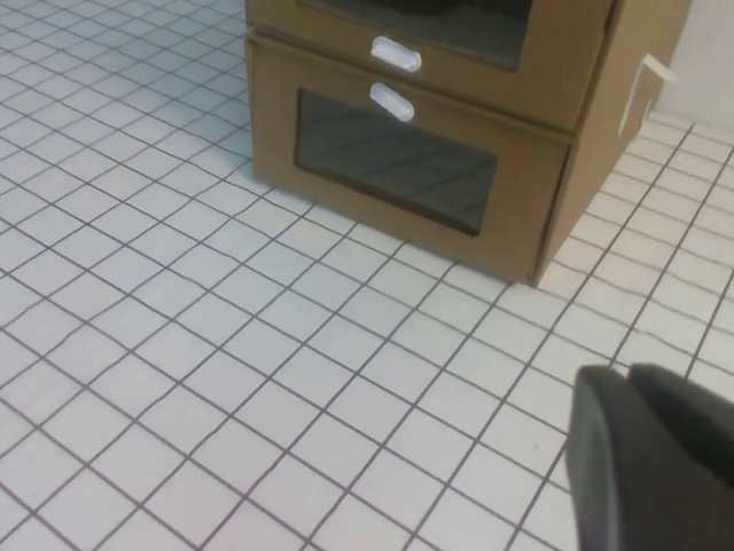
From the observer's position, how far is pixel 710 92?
2.406 ft

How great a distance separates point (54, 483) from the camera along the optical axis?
16.80 inches

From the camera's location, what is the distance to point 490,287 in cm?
55.8

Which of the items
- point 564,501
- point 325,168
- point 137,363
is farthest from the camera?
point 325,168

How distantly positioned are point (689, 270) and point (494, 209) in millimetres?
185

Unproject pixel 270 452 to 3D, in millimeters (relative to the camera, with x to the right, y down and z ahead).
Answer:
(-56, 109, 444)

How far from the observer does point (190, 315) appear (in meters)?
0.531

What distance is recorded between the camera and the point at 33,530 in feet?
1.329

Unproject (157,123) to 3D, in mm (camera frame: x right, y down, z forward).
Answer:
(-211, -168, 734)

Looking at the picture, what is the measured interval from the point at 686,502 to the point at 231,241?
550 millimetres

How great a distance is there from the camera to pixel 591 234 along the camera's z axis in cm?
61.1

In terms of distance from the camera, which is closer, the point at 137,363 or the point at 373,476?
the point at 373,476

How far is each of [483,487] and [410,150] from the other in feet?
0.851

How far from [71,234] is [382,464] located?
34.4 cm

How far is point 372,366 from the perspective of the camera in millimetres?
497

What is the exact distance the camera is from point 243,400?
474mm

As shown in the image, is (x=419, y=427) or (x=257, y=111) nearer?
(x=419, y=427)

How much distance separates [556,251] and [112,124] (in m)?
0.470

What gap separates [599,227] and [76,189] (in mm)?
477

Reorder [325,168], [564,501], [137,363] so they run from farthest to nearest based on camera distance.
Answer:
[325,168] → [137,363] → [564,501]

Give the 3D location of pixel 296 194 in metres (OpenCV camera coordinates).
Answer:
(-0.057, -0.082, 0.643)

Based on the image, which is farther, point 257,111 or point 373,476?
point 257,111

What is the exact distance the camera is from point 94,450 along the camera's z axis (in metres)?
0.444
